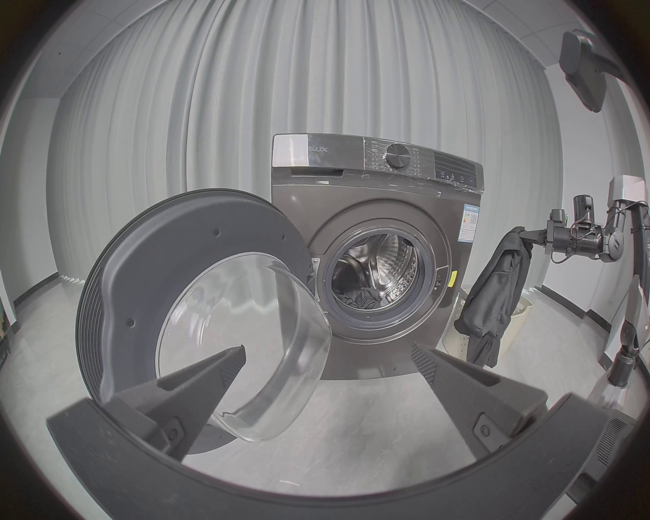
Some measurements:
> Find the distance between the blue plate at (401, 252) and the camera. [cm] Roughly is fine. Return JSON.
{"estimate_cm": null}
> Give a pixel on the open door, and its distance along the optical axis in cm. Return JSON.
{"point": [202, 304], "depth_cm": 18}
